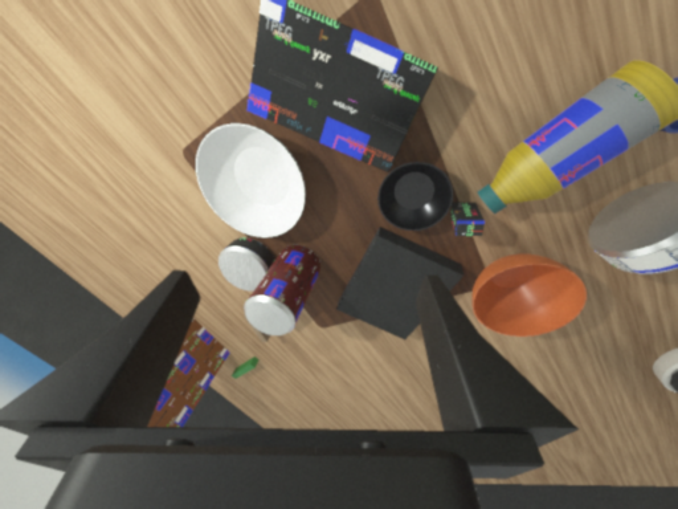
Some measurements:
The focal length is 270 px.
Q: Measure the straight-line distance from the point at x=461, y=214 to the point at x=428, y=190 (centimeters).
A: 4.9 cm
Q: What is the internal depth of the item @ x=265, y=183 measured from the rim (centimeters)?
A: 3.3 cm
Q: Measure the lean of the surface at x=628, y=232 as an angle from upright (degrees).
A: 0°
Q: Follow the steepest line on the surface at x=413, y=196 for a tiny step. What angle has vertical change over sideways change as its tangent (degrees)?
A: 0°
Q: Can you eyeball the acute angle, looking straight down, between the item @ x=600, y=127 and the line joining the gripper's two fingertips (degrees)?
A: 49°
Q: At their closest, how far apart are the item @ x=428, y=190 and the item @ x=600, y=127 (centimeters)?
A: 2.3 cm
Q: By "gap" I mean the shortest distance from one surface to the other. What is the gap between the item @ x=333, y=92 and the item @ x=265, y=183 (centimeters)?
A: 1.4 cm
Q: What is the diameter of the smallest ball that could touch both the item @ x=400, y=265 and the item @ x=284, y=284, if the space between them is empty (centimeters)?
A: 4.8 cm
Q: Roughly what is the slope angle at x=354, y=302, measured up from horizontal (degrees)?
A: 0°
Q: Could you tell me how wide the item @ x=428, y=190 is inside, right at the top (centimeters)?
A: 7.8 cm
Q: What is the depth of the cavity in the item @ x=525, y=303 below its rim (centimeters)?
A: 5.7 cm
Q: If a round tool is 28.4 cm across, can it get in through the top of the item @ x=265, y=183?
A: no
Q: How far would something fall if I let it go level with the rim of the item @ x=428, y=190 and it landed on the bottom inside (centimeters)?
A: 2.3 cm
